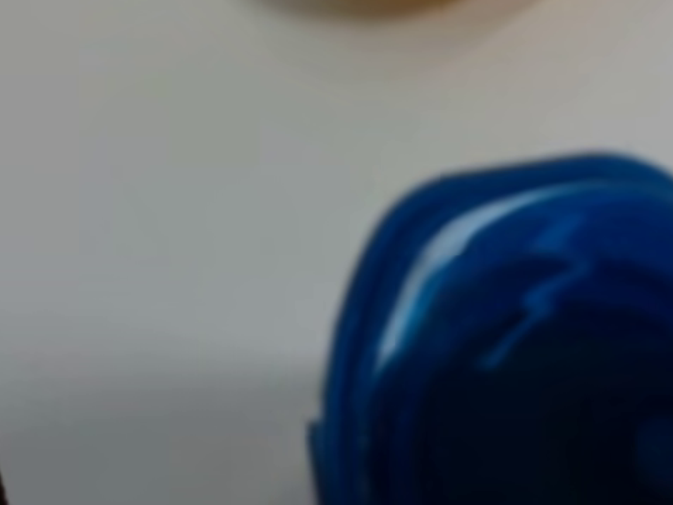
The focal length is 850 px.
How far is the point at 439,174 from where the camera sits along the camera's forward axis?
0.171 metres

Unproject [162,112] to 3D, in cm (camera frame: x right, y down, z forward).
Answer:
(-3.5, -2.8, 17.4)

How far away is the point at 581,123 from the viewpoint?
0.572 feet

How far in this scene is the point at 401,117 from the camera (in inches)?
6.81

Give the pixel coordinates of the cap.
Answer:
(576, 375)

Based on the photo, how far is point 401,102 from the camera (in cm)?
17.4

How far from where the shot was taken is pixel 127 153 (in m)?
0.172

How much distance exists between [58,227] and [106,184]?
12 mm

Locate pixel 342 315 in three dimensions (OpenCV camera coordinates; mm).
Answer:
(1, 12, 163)

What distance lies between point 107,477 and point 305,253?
2.16 inches

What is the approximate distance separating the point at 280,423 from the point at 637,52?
0.346 ft

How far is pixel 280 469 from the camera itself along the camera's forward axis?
15.8 centimetres

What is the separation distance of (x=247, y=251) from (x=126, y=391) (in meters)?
0.034

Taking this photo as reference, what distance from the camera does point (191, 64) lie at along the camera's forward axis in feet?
0.577

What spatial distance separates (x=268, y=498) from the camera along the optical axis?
157 mm
